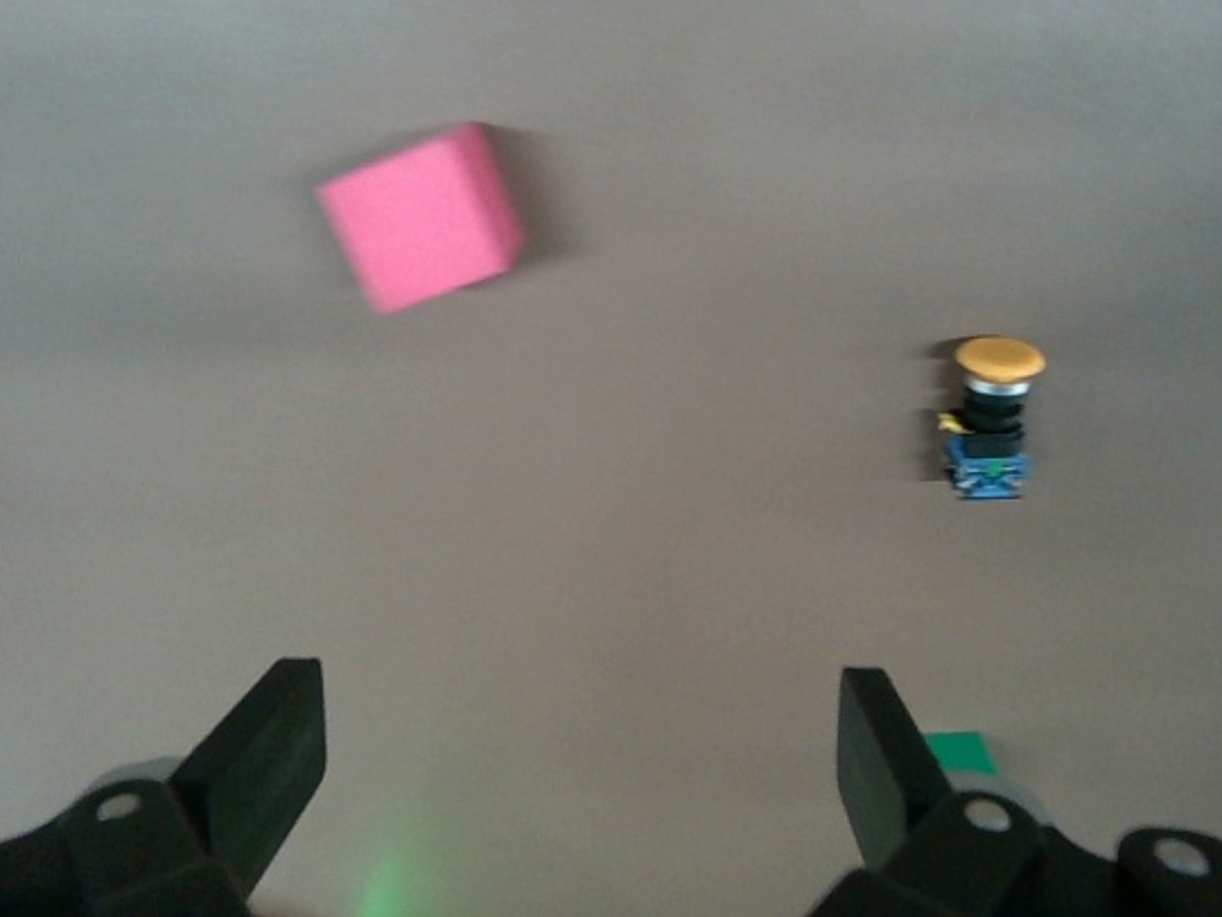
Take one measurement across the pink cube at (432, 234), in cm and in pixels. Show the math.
Actual span ≈ 6.1 cm
Edge pixels: (398, 152), (455, 290)
Span in the image = sqrt((455 - 398)^2 + (290 - 152)^2) = 149 px
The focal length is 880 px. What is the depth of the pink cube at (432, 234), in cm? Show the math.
Depth = focal length * actual span / span in the image = 880 * 6.1 / 149 = 36.0 cm
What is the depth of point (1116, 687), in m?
0.530
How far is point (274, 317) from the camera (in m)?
0.446
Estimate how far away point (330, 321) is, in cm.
44.7
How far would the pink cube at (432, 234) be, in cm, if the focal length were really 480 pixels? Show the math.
Depth = focal length * actual span / span in the image = 480 * 6.1 / 149 = 19.7 cm
